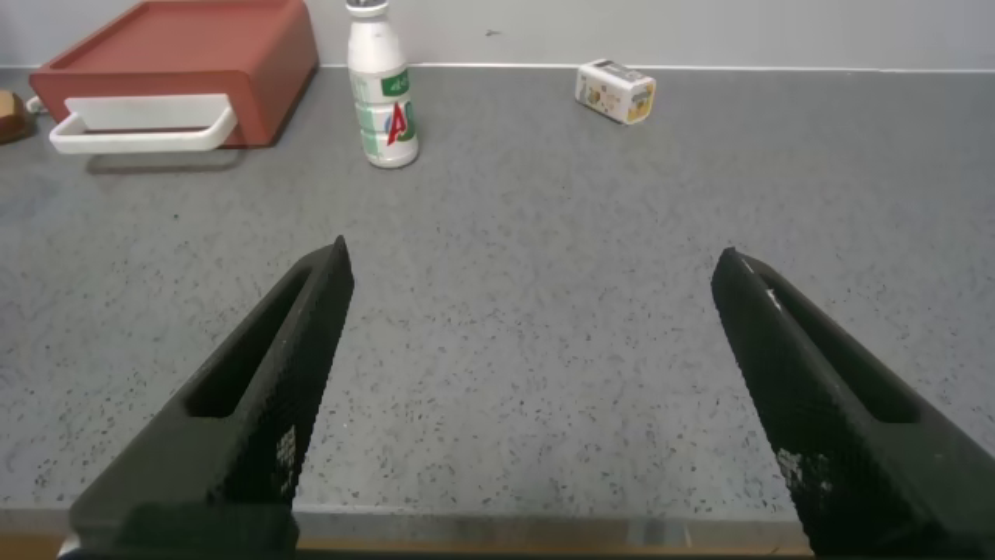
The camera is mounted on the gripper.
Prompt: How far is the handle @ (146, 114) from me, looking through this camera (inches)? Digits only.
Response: 18.4

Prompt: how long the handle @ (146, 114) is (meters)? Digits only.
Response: 0.156

